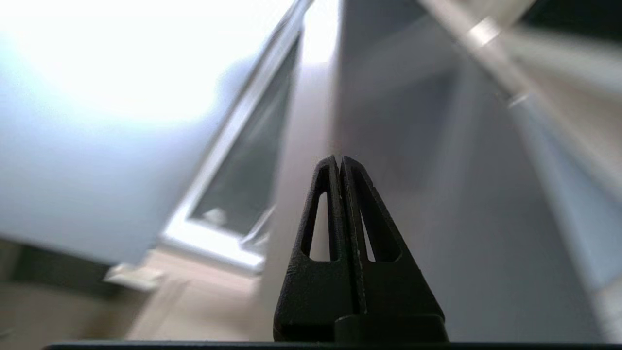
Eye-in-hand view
Q: depth of the surface at [256, 130]
Round it.
A: 22in
Q: depth of the surface at [137, 197]
Round it.
A: 19in
Q: depth of the surface at [127, 243]
Round it.
A: 21in
